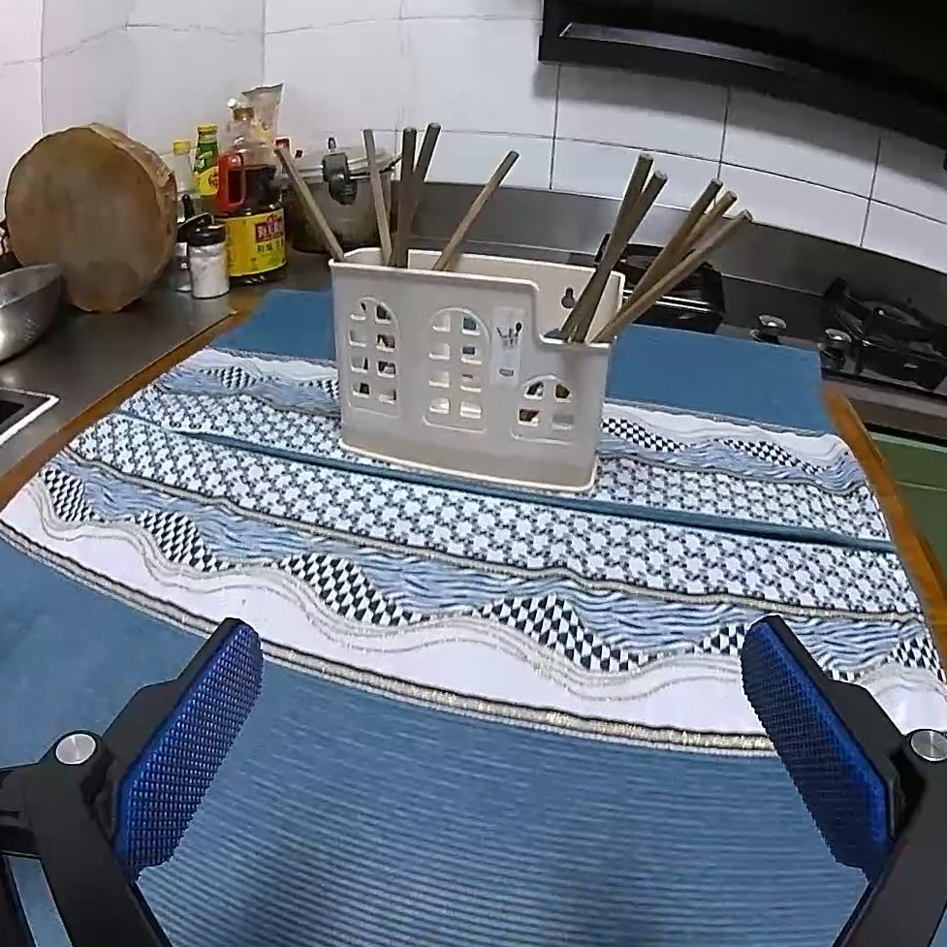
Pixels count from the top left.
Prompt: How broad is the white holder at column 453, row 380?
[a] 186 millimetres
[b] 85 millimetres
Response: a

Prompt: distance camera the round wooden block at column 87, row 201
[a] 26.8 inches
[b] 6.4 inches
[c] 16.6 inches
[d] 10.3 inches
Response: a

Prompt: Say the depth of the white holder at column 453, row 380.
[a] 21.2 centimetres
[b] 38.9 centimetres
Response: b

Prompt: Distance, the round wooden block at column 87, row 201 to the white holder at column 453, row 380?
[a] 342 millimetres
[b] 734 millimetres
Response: b

